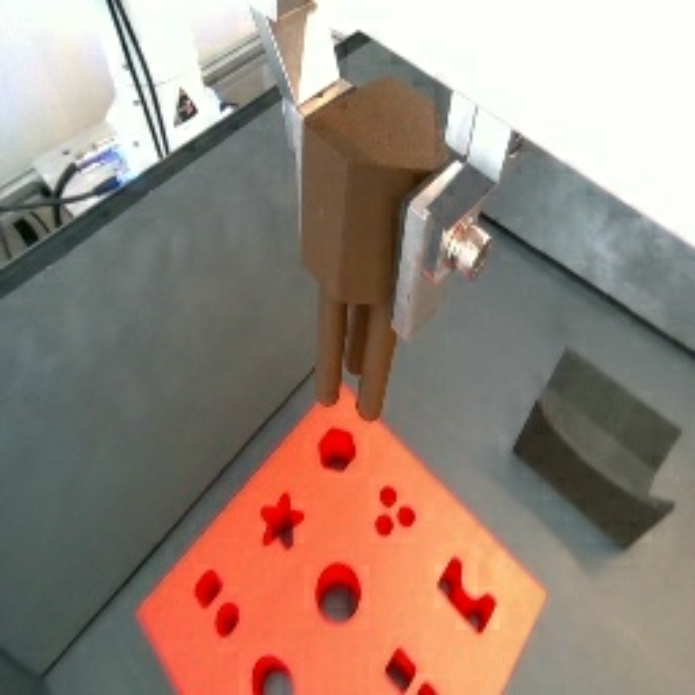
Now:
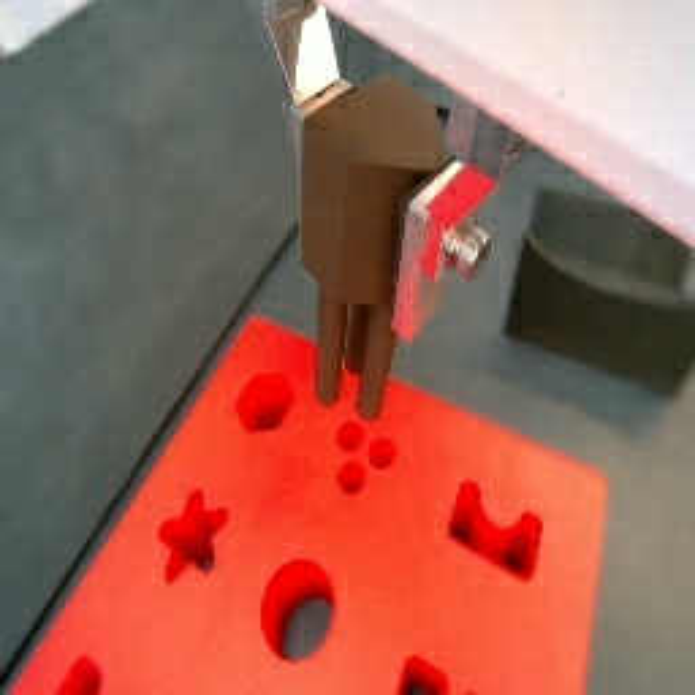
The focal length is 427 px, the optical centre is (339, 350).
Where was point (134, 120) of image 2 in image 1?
[280, 207]
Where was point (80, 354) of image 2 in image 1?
[221, 367]
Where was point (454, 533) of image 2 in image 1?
[440, 586]
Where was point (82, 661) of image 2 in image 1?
[211, 572]
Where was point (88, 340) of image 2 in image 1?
[227, 359]
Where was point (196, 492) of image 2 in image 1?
[286, 494]
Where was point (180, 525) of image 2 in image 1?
[274, 512]
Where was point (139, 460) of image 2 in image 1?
[243, 446]
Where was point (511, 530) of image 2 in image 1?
[476, 600]
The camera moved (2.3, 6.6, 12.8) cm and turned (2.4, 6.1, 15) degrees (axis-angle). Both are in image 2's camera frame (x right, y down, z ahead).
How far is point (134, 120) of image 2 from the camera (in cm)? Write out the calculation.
In image 1: (280, 207)
Lens distortion: small, but non-square pixels can throw off triangulation
Depth ≈ 33.7 cm
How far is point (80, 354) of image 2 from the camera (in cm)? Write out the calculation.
In image 1: (221, 367)
Lens distortion: small
Corrected for the turn = (221, 367) rotated by (-2.4, -6.1, -15) degrees = (182, 423)
Parallax in x = 182 − 80 = 102 px
Pixels from centre = 182 − 339 = -157 px
Depth = (focal length × move right − pixels from centre × move ahead) ÷ parallax = (427 × 2.3 − (-157) × 12.8) ÷ 102 = (982.1 − (-2009.6)) ÷ 102 = 2991.7 ÷ 102 = 29.3 cm
